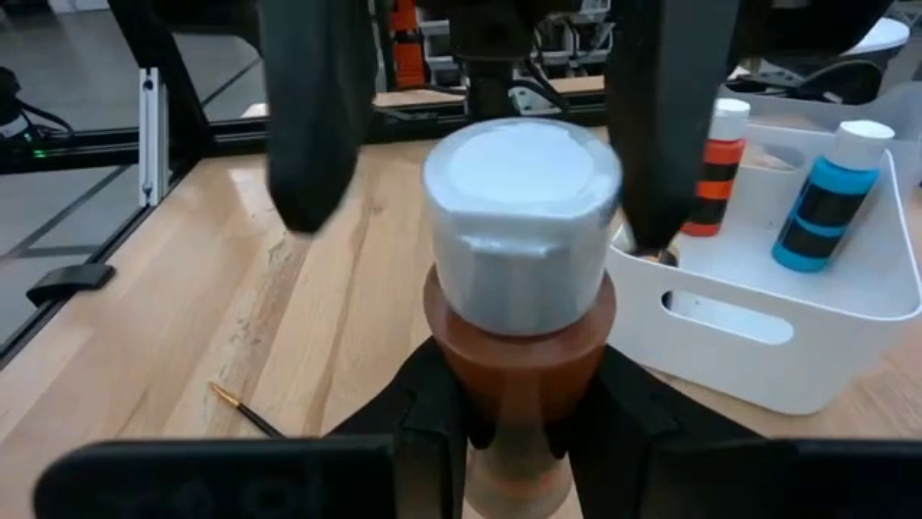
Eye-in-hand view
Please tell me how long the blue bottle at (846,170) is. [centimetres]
10.1 centimetres

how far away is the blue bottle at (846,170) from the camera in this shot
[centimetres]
28.3 centimetres

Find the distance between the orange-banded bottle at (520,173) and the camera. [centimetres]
5.9 centimetres

